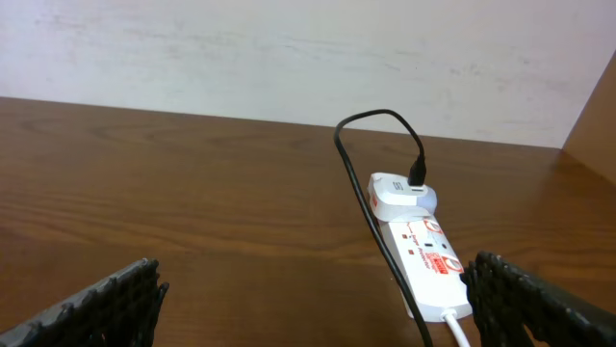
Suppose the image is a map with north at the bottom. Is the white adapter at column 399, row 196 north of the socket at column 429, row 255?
No
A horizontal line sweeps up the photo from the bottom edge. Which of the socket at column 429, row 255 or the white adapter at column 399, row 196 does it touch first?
The socket
